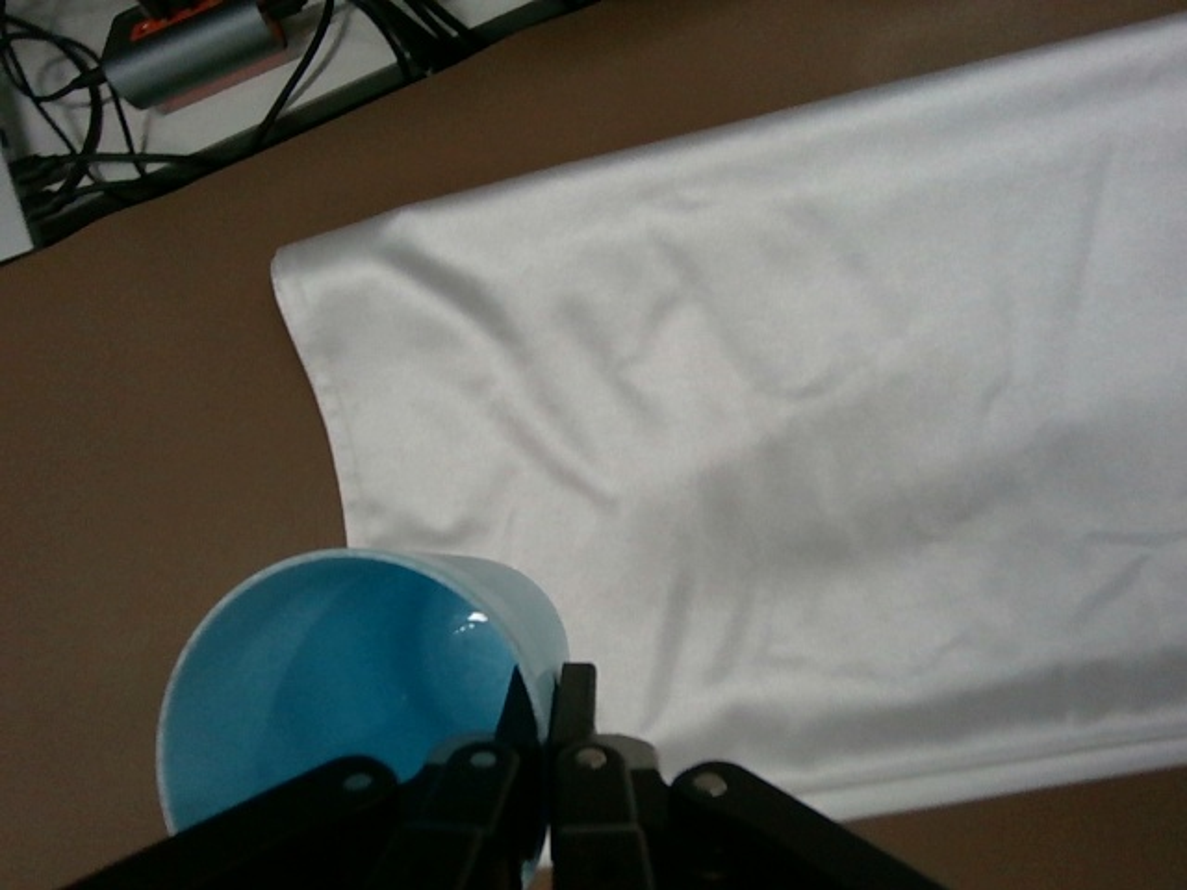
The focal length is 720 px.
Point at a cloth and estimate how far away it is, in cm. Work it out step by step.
Position in the image: (809, 390)
Edges: (725, 128), (888, 810)
Size in the image = √((888 − 725)² + (810 − 128)²) = 701 px
Actual size ≈ 35.0 cm
Depth = focal length × actual size / size in the image = 720 × 35.0 / 701 = 35.9 cm
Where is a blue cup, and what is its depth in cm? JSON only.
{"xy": [340, 653], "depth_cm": 17.9}
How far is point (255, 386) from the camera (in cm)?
39.4
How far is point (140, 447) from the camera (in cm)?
39.9
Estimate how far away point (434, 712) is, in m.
0.202
